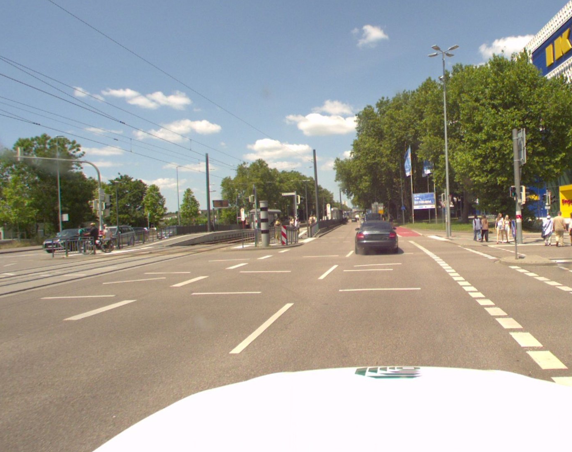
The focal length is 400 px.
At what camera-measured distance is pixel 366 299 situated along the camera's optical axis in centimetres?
732

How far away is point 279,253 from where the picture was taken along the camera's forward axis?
18.8 metres

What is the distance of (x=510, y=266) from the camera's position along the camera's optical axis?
10.5m

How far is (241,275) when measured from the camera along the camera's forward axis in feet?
38.0

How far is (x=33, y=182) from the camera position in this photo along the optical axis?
6935cm

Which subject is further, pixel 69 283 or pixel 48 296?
pixel 69 283

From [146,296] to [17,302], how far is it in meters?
2.32

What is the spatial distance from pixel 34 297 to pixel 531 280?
10697mm

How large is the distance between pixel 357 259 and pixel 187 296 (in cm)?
749

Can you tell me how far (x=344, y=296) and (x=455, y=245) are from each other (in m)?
13.8

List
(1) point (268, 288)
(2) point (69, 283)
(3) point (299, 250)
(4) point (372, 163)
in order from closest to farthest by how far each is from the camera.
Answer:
(1) point (268, 288) < (2) point (69, 283) < (3) point (299, 250) < (4) point (372, 163)

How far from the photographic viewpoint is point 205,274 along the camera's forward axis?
1211 cm

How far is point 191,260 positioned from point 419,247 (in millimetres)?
10307

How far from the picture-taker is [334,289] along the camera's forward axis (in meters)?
8.53

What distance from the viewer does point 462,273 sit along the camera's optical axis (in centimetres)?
984

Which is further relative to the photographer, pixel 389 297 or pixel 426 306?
pixel 389 297

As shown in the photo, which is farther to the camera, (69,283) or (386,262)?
(386,262)

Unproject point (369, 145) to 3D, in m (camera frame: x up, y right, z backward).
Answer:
(11.09, 11.98, -54.79)

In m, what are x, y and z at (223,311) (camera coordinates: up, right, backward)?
(-1.38, -0.93, -7.13)

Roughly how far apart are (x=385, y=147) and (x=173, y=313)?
5357 centimetres

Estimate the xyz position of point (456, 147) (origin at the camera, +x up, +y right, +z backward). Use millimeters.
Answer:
(9379, 20664, -45003)

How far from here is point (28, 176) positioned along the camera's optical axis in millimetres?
67421

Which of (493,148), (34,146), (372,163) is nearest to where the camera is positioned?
(493,148)
